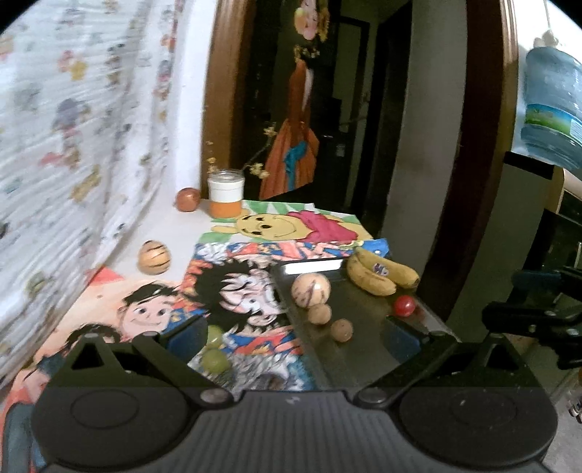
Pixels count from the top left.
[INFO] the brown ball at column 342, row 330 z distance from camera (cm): 31.4
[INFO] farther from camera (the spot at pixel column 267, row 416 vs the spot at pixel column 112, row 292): spot at pixel column 112, row 292
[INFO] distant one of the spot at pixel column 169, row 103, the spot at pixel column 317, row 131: spot at pixel column 317, row 131
